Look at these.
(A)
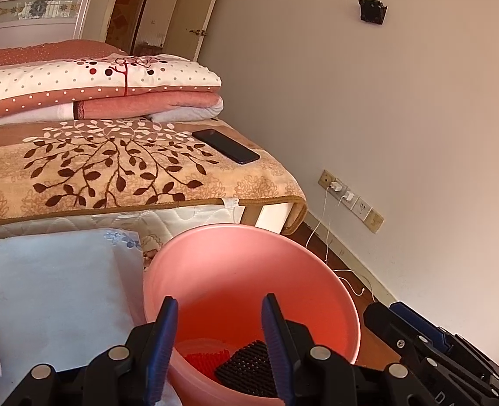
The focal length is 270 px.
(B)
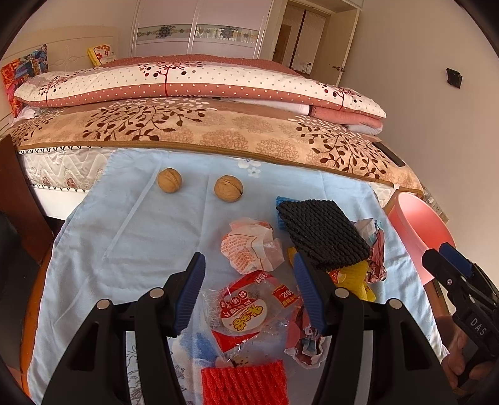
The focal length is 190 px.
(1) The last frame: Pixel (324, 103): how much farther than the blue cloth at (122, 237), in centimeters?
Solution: 39.6
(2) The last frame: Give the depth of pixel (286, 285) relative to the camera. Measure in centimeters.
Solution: 19.1
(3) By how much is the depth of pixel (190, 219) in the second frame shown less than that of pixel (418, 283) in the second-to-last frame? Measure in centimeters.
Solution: 78.2
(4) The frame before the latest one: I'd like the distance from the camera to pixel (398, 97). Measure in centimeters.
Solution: 104.9
